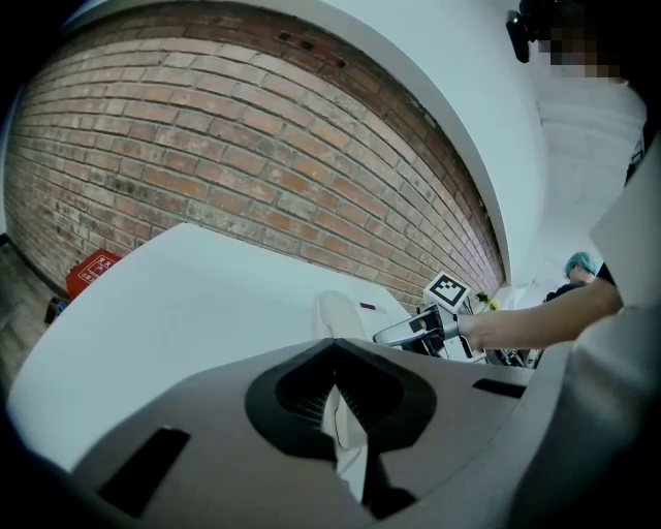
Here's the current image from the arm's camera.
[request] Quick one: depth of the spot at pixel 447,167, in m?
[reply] 0.497 m
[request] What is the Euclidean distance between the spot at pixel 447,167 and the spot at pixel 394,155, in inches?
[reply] 11.4 in
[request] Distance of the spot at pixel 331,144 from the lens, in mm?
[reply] 370 mm
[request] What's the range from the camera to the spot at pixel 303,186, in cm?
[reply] 40.6 cm
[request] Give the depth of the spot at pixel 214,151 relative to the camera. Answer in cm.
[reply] 29.0 cm
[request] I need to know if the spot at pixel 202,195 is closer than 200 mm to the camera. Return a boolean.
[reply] false
